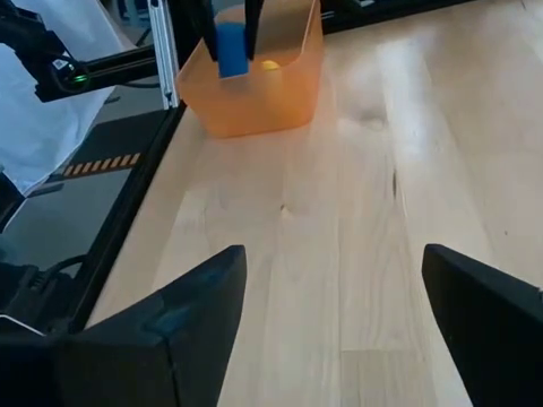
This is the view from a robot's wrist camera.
- How much more remote from the camera is pixel (72, 199) than the tray at pixel (260, 96)? In centimetres, please.
- 140.3 cm
- At what distance from the camera does the blue cylinder at pixel (230, 48) appear? In centimetres, please.
- 34.1 cm
- Estimate the depth separation of pixel (16, 86) relative to pixel (483, 372). In centimetres, please.
- 180.9 cm
